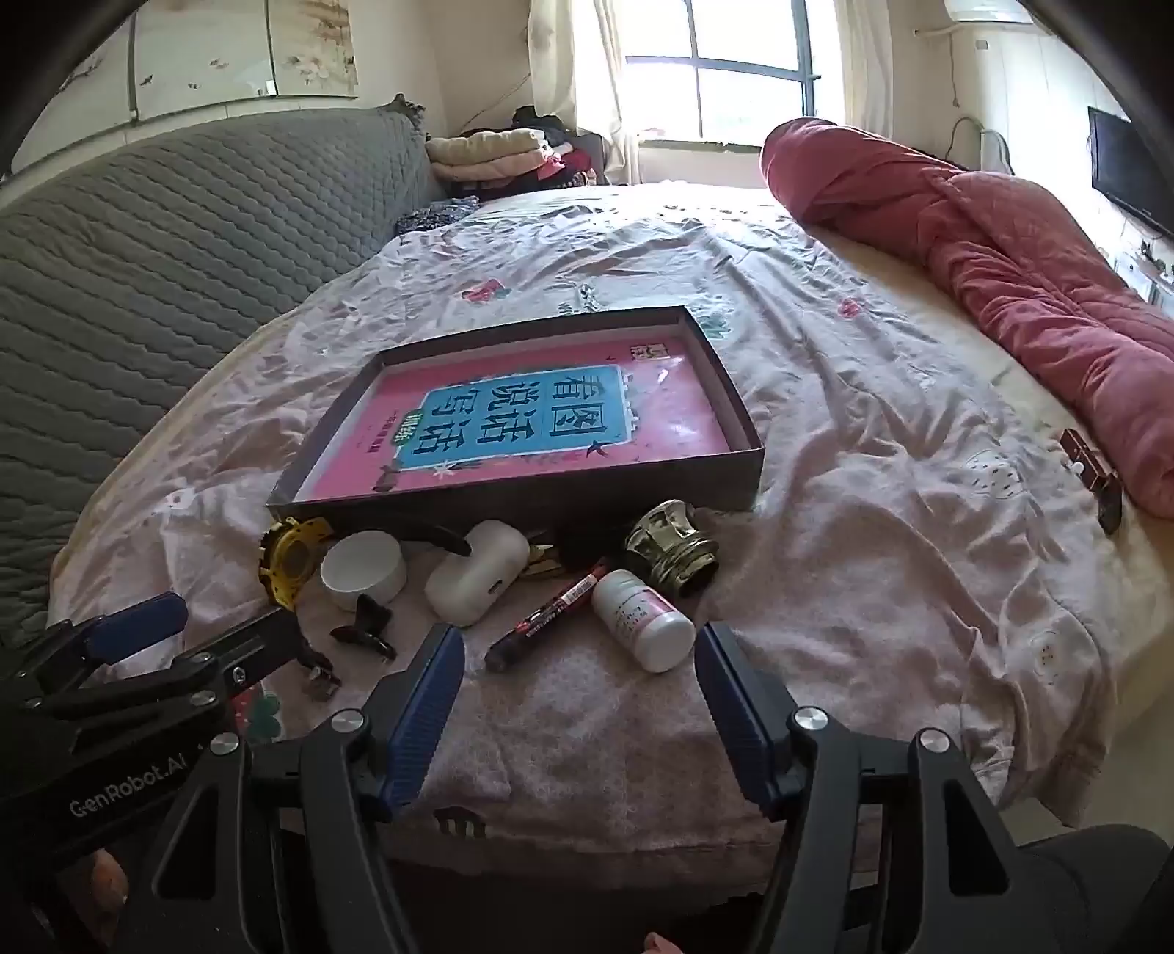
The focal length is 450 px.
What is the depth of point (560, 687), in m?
0.18
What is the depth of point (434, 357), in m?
0.40
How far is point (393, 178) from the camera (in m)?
1.11
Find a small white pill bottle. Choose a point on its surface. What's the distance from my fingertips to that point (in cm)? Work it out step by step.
Where the fingertips would meet: pixel (586, 638), depth: about 12.9 cm
Small white pill bottle: pixel (650, 627), depth: about 17.0 cm
Ahead = object depth - fingertip depth = 17.0 - 12.9 = 4.1 cm
Right of the fingertips: about 2.5 cm
Down from the fingertips: about 0.7 cm
Straight-line distance = sqrt(ahead^2 + right^2 + down^2) = sqrt(4.1^2 + 2.5^2 + 0.7^2) = 4.9 cm
